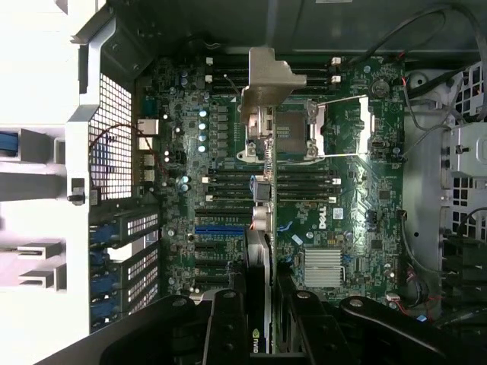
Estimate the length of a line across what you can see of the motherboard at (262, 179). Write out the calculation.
True size ≈ 30.4 cm
Edges: (140, 179), (402, 179)
Size in pixels = 402 - 140 = 262 px
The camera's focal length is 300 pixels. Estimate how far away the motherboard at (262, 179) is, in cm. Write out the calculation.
Distance = focal length × true size / size in pixels = 300 × 30.4 / 262 = 34.8 cm
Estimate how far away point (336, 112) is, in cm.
34.9
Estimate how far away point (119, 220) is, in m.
0.255
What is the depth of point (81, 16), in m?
0.213
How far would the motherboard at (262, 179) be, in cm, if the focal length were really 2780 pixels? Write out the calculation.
Distance = focal length × true size / size in pixels = 2780 × 30.4 / 262 = 322.6 cm
